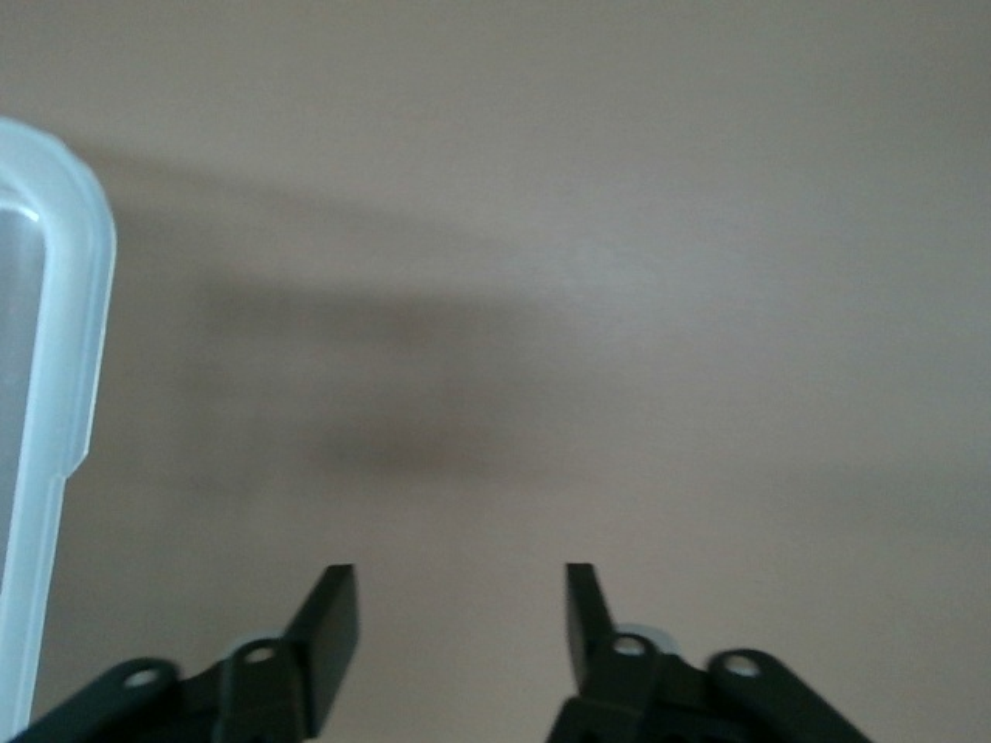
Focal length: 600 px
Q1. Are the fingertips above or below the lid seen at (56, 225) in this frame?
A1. Below.

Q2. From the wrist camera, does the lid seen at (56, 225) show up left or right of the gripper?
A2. Left.

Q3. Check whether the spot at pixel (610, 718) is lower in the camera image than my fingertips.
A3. Yes.

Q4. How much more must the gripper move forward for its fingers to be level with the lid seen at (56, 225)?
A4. 2.8 centimeters.

